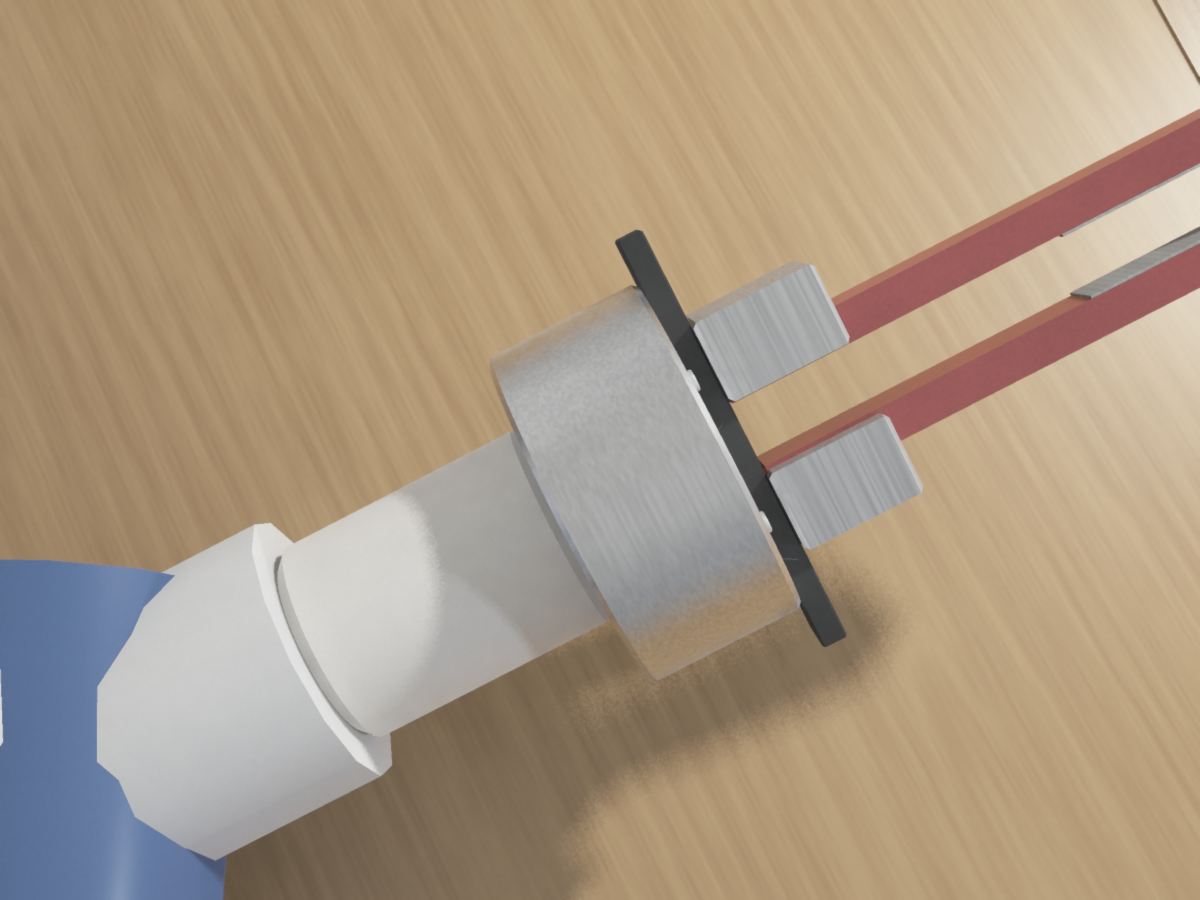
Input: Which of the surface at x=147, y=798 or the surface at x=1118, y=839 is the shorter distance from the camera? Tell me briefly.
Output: Should be the surface at x=147, y=798.
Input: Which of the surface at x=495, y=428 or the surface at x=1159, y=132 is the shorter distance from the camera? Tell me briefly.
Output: Should be the surface at x=1159, y=132.
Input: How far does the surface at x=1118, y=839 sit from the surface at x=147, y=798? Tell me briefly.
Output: The distance is about 24.7 centimetres.
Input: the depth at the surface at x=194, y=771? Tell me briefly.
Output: Looks like 33.6 centimetres.
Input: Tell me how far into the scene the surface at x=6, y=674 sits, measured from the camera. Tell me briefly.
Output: Roughly 33.4 centimetres.
